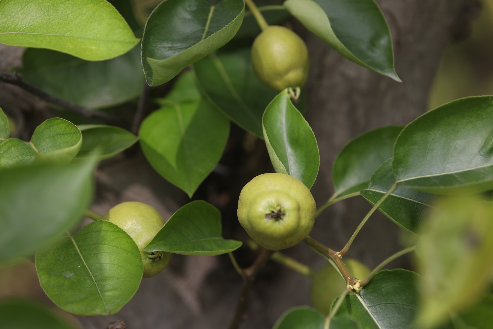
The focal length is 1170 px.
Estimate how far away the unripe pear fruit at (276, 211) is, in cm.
48.3
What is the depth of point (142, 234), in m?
0.512
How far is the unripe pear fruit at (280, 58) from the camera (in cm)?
54.9
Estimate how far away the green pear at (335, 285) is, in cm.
55.9
